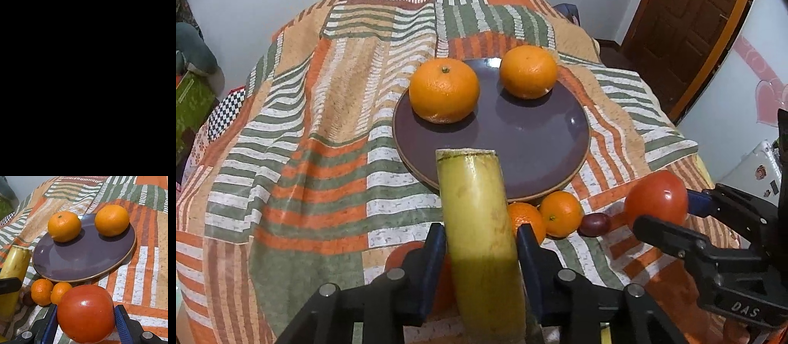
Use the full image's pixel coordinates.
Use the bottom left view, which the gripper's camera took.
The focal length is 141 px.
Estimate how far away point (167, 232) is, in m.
0.21
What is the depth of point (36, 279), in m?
0.23
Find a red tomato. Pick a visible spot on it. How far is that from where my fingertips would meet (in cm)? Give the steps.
Where the fingertips would meet: pixel (87, 313), depth ≈ 12.9 cm
Red tomato: pixel (86, 313), depth ≈ 8.9 cm
Ahead = object depth − fingertip depth = 8.9 − 12.9 = -4.0 cm
Right of the fingertips ≈ -0.1 cm
Down from the fingertips ≈ -1.1 cm
Distance = √(ahead² + right² + down²) = √((-4.0)² + (-0.1)² + (-1.1)²) = 4.1 cm
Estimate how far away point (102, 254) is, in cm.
22.3
